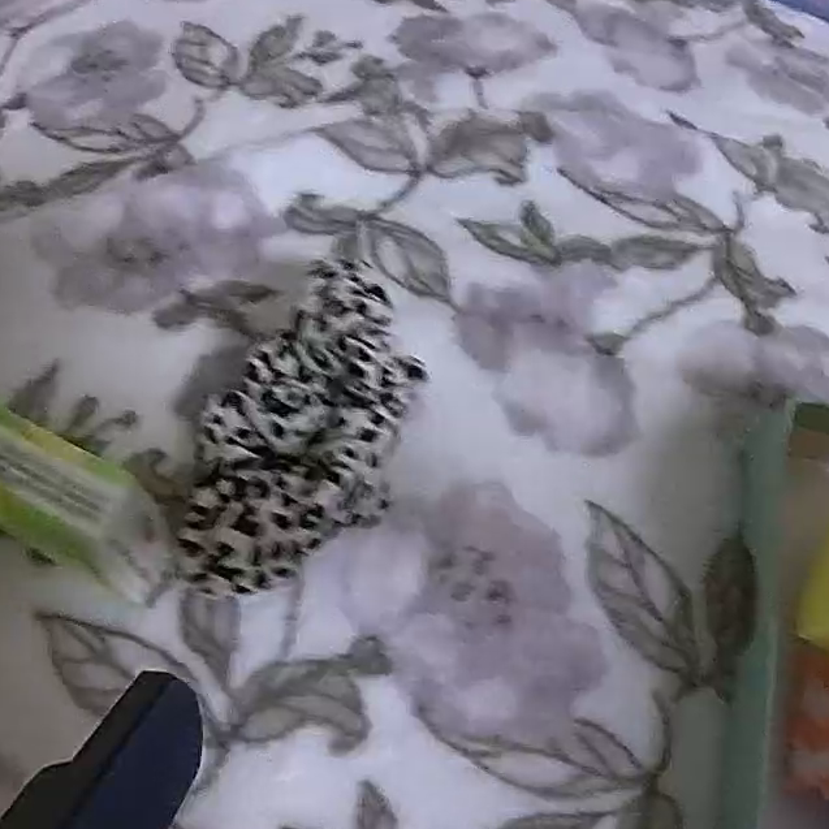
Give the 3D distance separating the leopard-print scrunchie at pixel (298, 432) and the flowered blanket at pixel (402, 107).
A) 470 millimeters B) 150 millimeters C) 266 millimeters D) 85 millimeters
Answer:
B
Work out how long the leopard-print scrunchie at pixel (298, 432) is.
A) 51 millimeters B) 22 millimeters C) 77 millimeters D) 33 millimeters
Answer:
C
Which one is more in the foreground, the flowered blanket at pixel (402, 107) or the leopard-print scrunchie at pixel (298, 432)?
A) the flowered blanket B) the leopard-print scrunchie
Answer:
B
